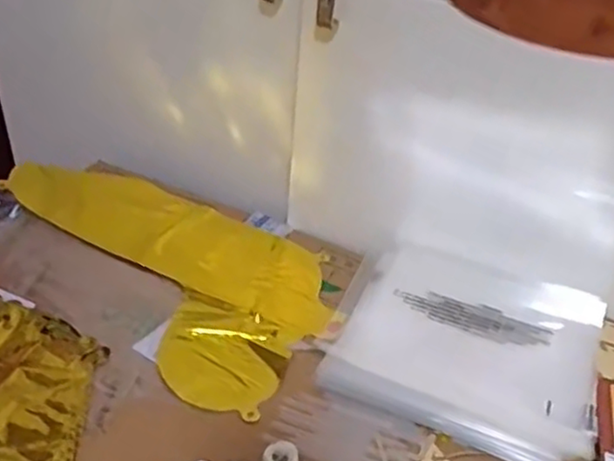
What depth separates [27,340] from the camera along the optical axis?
587 millimetres

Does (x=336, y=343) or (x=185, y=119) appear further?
(x=185, y=119)

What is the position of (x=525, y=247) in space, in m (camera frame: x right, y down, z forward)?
(0.217, 0.019, 0.688)

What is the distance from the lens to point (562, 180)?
66.5cm

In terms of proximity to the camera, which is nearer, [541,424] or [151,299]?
[541,424]

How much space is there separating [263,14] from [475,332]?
369 millimetres

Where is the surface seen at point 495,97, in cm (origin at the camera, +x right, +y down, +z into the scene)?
(17.7, -12.3, 66.9)

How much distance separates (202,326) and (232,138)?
264mm

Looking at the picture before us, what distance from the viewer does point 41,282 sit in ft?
2.175

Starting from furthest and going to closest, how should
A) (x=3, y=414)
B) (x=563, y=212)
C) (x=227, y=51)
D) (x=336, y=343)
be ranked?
(x=227, y=51) → (x=563, y=212) → (x=336, y=343) → (x=3, y=414)

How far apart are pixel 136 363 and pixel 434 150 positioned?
1.164ft

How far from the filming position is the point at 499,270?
0.699 metres

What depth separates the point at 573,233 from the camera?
2.209ft

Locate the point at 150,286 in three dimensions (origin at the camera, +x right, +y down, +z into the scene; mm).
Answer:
(-150, 55, 662)

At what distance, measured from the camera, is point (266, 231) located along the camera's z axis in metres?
0.771

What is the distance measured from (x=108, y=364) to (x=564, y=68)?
1.572 feet

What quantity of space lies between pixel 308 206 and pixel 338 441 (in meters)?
0.298

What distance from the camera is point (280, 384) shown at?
1.891 ft

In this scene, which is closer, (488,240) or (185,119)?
(488,240)

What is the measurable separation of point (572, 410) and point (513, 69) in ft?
1.022

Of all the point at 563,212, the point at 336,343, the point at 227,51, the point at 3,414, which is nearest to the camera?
the point at 3,414

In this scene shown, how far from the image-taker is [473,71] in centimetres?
66.9

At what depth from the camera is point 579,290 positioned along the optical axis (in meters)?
0.680
